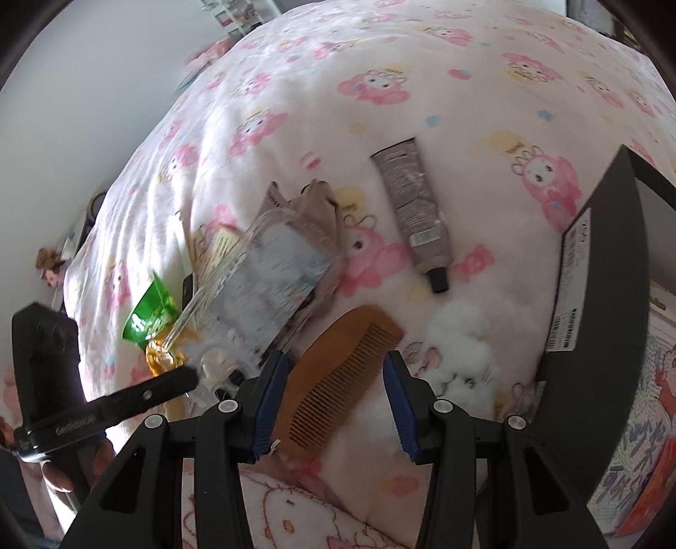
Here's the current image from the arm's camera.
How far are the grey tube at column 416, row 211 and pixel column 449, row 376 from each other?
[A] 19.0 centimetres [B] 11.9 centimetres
[B]
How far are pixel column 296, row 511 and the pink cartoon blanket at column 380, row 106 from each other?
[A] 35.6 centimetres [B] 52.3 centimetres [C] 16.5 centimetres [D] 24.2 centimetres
[A]
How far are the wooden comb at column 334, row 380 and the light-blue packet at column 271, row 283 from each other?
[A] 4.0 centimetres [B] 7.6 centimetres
[B]
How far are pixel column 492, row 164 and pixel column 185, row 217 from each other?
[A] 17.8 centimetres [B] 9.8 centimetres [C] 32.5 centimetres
[C]
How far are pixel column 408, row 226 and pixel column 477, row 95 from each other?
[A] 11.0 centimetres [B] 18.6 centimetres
[B]
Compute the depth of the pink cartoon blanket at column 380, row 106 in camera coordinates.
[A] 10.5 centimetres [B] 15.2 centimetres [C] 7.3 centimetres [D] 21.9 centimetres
[D]
